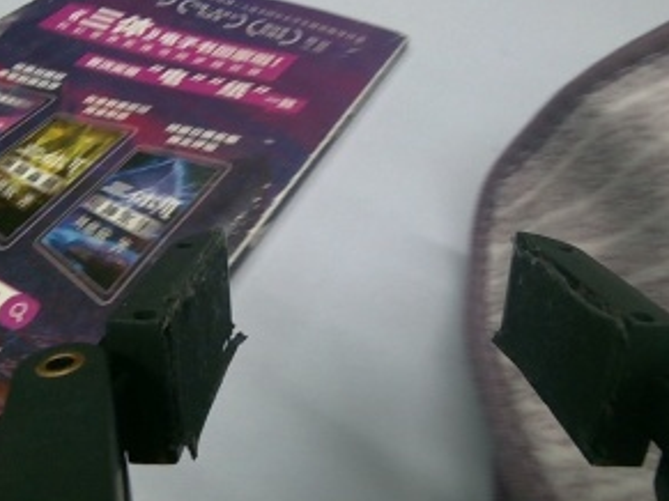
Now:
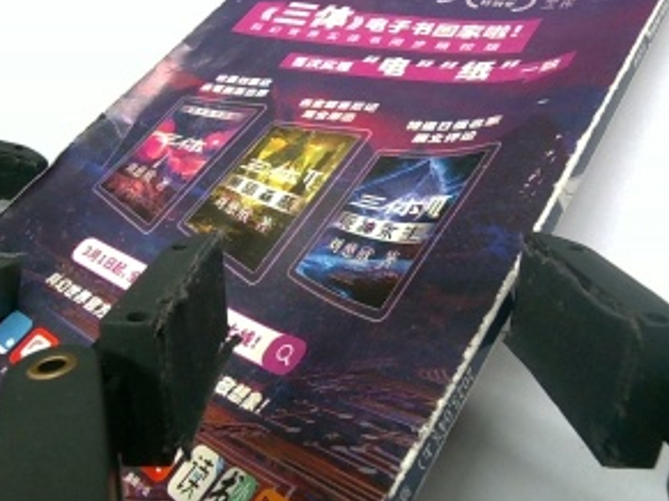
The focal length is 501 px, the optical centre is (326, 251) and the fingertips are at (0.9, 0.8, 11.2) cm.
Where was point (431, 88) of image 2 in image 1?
[195, 98]
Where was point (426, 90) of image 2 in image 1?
[191, 100]
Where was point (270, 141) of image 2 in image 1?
[49, 130]
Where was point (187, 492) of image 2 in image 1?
out of view
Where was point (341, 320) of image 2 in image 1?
[72, 292]
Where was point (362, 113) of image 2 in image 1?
[134, 114]
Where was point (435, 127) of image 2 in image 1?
[188, 132]
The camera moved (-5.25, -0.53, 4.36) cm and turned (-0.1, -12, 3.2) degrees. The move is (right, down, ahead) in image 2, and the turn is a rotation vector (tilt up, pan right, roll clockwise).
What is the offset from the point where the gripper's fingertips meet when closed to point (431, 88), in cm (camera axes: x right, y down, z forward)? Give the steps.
Same point in image 1: (195, 98)
Lens distortion: small
With the camera's turn undone = (195, 98) rotated by (0.1, 12, -3.2) degrees = (295, 107)
Shift in x = 295 - 431 = -136 px
Pixels from centre = 295 - 326 = -31 px
Depth = (focal length × move right - pixels from centre × move ahead) / shift = (501 × (-5.25) - (-31) × 4.36) / (-136) = (-2630.25 - (-135.16)) / (-136) = -2495.09 / (-136) = 18.3 cm
Right of the camera = (x - centre x) × depth / focal length = (431 - 326) × 18.3 / 501 = 3.8 cm
Down from the camera = (y - centre y) × depth / focal length = (88 - 251) × 18.3 / 501 = -6.0 cm
Offset = (right, down, depth) - fingertips = (3.8, -6.0, 18.3) - (0.9, 0.8, 11.2) = (2.9, -6.8, 7.1) cm
If I closed now, would that point be between the fingertips? no
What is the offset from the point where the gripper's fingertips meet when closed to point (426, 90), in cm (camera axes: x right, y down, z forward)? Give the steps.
Same point in image 1: (191, 100)
Lens distortion: small
With the camera's turn undone = (191, 100) rotated by (0.1, 12, -3.2) degrees = (291, 109)
Shift in x = 291 - 426 = -135 px
Pixels from centre = 291 - 326 = -35 px
Depth = (focal length × move right - pixels from centre × move ahead) / shift = (501 × (-5.25) - (-35) × 4.36) / (-135) = (-2630.25 - (-152.6)) / (-135) = -2477.65 / (-135) = 18.4 cm
Right of the camera = (x - centre x) × depth / focal length = (426 - 326) × 18.4 / 501 = 3.7 cm
Down from the camera = (y - centre y) × depth / focal length = (90 - 251) × 18.4 / 501 = -5.9 cm
Offset = (right, down, depth) - fingertips = (3.7, -5.9, 18.4) - (0.9, 0.8, 11.2) = (2.8, -6.7, 7.2) cm
If I closed now, would that point be between the fingertips? no
